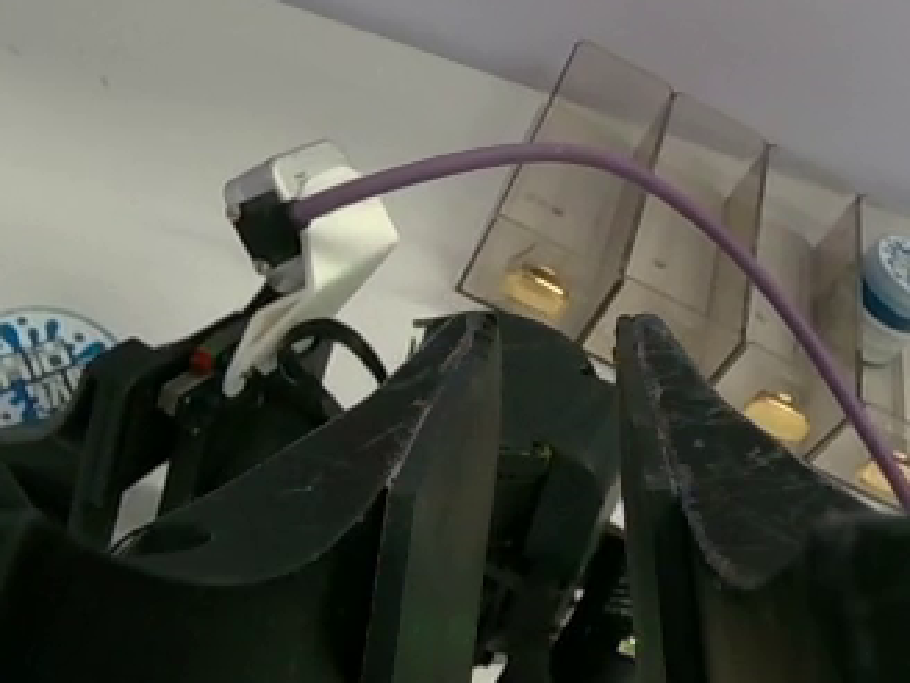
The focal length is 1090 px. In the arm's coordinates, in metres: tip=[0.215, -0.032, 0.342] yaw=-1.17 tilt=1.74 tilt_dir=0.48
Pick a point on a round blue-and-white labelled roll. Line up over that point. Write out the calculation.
Round blue-and-white labelled roll: at (18, 365)
Spot straight below the gripper: below the image
Error right in the image ≈ -0.109 m
Error up in the image ≈ 0.169 m
Image right, in the arm's axes = (cos(yaw), sin(yaw)) = (cos(-1.17), sin(-1.17)) = (0.390, -0.921)
Image up, in the arm's axes = (-sin(yaw), cos(yaw)) = (0.921, 0.390)
Move = error right × image right + error up × image up = -0.109 × (0.390, -0.921) + 0.169 × (0.921, 0.390) = (0.113, 0.166) m
Target = tip + move = (0.215, -0.032) + (0.113, 0.166) = (0.328, 0.134) m
Length of the move = √(0.113² + 0.166²) = 0.201 m
Lined up to begin with (within 0.02 m)? 0.201 ≥ 0.02, so no
